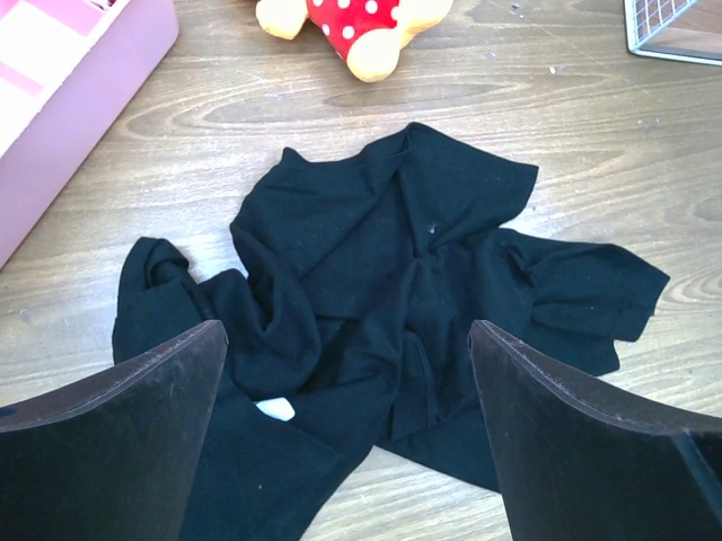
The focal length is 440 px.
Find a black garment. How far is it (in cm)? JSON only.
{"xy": [375, 253], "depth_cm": 34.1}
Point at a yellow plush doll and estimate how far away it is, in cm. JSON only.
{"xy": [367, 30], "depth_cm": 31.7}
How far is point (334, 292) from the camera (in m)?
0.328
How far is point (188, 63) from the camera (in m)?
0.347
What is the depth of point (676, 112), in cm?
41.5
